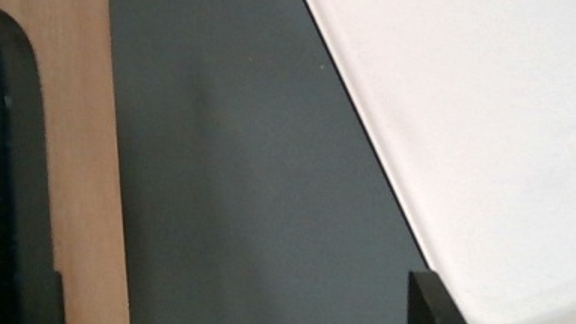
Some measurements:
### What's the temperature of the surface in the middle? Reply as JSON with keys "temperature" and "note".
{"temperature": null, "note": "can't tell temperature from a photo"}

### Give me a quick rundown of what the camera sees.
A plain dark grey surface fills the middle, with a smooth white panel or sheet at a slant on the right and a light brown, wood-look strip down the left. Black parts, likely the gripper's, show at the left edge and bottom right.

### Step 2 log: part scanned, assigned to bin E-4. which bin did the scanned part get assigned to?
It was assigned to bin E-4.

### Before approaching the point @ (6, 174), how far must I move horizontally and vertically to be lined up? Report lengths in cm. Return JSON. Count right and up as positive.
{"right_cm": -4.0, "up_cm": 4.1}

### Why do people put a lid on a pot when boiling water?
The lid traps heat and steam, so the water boils sooner.

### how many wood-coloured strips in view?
Just one

